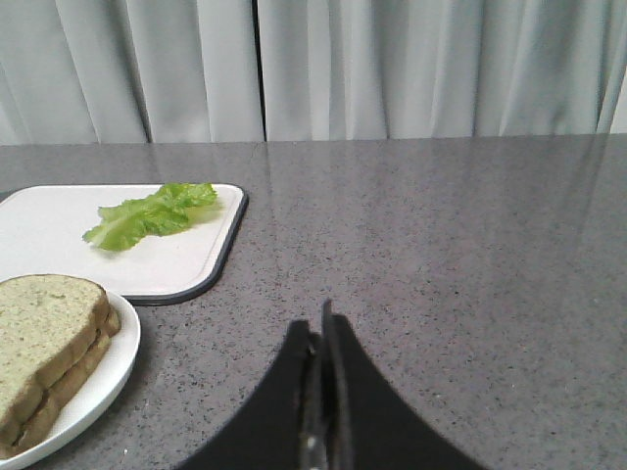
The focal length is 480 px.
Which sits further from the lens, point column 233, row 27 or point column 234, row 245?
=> point column 233, row 27
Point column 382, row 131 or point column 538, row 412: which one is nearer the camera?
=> point column 538, row 412
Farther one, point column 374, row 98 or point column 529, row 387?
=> point column 374, row 98
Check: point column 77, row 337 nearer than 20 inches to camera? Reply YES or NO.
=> YES
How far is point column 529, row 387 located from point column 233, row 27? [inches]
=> 24.1 inches
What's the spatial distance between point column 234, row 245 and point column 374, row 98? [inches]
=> 14.9 inches
